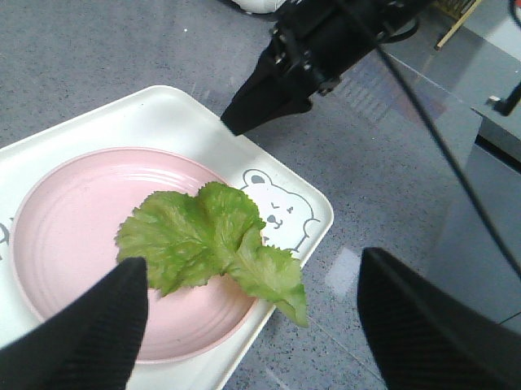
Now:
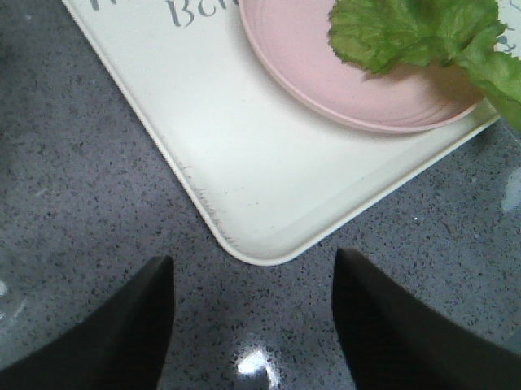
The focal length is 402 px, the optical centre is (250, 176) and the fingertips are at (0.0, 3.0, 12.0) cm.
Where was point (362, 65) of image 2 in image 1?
[153, 285]
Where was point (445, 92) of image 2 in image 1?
[232, 288]
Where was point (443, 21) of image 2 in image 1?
[217, 227]
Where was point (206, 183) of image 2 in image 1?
out of view
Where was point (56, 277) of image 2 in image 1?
out of view
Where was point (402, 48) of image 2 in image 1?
[187, 258]
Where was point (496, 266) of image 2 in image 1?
out of view
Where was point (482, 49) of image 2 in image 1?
[251, 247]
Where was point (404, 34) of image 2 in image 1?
[187, 244]
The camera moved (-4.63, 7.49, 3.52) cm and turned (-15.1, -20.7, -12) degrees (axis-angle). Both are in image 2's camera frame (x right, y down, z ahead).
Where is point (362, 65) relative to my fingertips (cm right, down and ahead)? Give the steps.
In image 1: (153, 285)
Lens distortion: small
Without the rotation = (153, 285) rotated by (15.1, 20.7, 12) degrees = (292, 169)
Shift in y = 169 - 65 = 104 px
Pixels from centre = 169 - 176 = -7 px
Depth = (focal length · move down - pixels from centre · move ahead) / shift = (402 · 7.49 - (-7) · 3.52) / 104 = (3010.98 - (-24.64)) / 104 = 3035.62 / 104 = 29.2 cm
Right of the camera = (x - centre x) · depth / focal length = (362 - 250) · 29.2 / 402 = 8.1 cm
Down from the camera = (y - centre y) · depth / focal length = (65 - 176) · 29.2 / 402 = -8.1 cm
From the fingertips = (right, down, depth) - fingertips = (8.1, -8.1, 29.2) - (0.0, 3.0, 12.0) = (8.1, -11.1, 17.2) cm
If I closed now, would that point be between the fingertips? no
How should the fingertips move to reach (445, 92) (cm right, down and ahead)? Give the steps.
In image 1: (232, 288)
Lens distortion: small
Without the rotation = (232, 288) rotated by (15.1, 20.7, 12) degrees = (367, 191)
Shift in y = 191 - 92 = 99 px
Pixels from centre = 191 - 176 = 15 px
Depth = (focal length · move down - pixels from centre · move ahead) / shift = (402 · 7.49 - 15 · 3.52) / 99 = (3010.98 - 52.8) / 99 = 2958.18 / 99 = 29.9 cm
Right of the camera ≈ 14.3 cm
Down from the camera ≈ -6.2 cm
From the fingertips = (right, down, depth) - fingertips = (14.3, -6.2, 29.9) - (0.0, 3.0, 12.0) = (14.3, -9.2, 17.9) cm
If I closed now, would that point be between the fingertips? no
